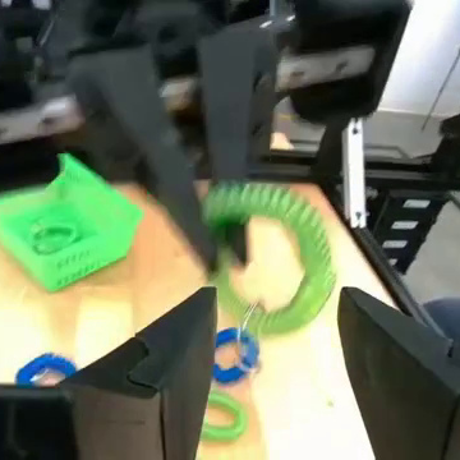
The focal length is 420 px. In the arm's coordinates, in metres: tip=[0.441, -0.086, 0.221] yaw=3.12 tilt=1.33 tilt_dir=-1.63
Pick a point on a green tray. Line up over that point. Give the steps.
Green tray: at (63, 224)
Spot straight below the gripper: below the image
Offset right in the image ≈ -0.165 m
Offset up in the image ≈ 0.304 m
Image right, in the arm's axes = (cos(yaw), sin(yaw)) = (cos(3.12), sin(3.12)) = (-1.000, 0.022)
Image up, in the arm's axes = (-sin(yaw), cos(yaw)) = (-0.022, -1.000)
Move = offset right × image right + offset up × image up = -0.165 × (-1.000, 0.022) + 0.304 × (-0.022, -1.000) = (0.158, -0.308) m
Target = tip + move = (0.441, -0.086) + (0.158, -0.308) = (0.599, -0.394) m
Distance to move = √(0.158² + (-0.308)²) = 0.346 m
Already lined up (within 0.02 m)? 0.346 ≥ 0.02, so no
